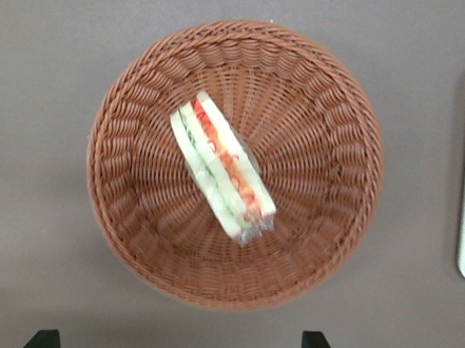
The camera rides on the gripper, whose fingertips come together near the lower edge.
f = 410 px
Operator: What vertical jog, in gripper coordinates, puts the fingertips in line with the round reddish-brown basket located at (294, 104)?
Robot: 112 mm up.
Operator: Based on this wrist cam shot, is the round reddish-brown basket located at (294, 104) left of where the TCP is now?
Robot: no
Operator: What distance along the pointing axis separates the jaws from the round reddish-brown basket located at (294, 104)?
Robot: About 282 mm.
